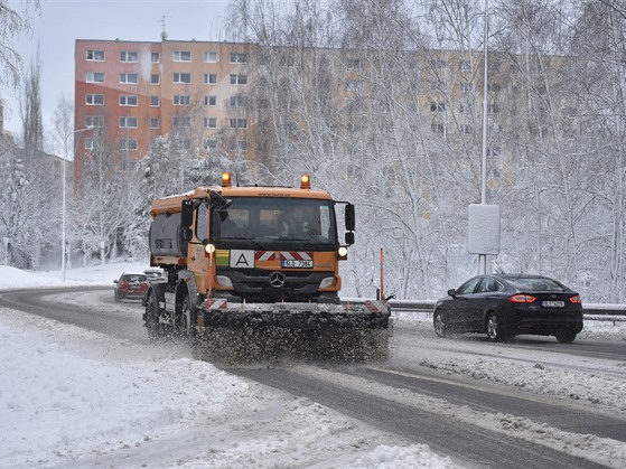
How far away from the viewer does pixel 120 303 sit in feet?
132

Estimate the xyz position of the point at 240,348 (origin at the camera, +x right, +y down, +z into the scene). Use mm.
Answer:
(-1118, 1755, 14806)

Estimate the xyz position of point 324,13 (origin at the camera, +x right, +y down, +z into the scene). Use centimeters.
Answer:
(45, -884, 3867)

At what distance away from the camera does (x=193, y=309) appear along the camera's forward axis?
1585cm

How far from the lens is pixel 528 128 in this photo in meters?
35.2

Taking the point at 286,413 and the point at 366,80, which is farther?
the point at 366,80

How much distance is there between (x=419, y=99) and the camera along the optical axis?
111ft

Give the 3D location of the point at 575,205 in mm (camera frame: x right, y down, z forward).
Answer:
(9148, -1017, 33824)

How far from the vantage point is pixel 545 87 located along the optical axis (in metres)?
32.3

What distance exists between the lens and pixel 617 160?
26593 millimetres

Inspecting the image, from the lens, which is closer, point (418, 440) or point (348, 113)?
point (418, 440)

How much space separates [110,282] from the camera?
73.8m

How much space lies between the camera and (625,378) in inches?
472

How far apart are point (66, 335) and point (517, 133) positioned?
65.2 feet

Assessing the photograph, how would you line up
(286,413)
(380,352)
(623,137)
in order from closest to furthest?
(286,413) → (380,352) → (623,137)

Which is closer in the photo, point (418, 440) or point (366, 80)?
point (418, 440)

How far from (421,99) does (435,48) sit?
1888 mm

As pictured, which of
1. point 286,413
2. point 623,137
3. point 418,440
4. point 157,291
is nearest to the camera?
point 418,440

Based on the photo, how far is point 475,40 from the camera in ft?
111

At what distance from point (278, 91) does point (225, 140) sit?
13176 mm

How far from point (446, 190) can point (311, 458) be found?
94.6 ft

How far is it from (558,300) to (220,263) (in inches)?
283

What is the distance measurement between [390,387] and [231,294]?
4.38m
